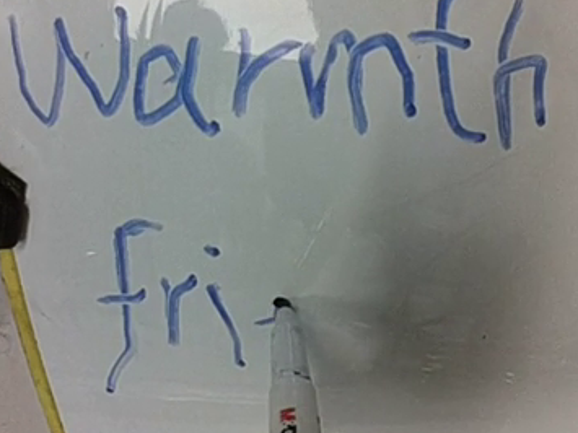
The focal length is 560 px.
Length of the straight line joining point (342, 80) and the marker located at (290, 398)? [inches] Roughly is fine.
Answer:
Looks like 3 in.
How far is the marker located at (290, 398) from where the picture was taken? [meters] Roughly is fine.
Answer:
0.11 m, roughly.
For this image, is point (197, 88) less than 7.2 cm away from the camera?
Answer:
no
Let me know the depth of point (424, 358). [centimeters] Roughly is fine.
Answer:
About 15 cm from the camera.
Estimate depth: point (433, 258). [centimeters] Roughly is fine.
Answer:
That's 14 cm.
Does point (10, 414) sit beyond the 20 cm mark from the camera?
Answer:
yes
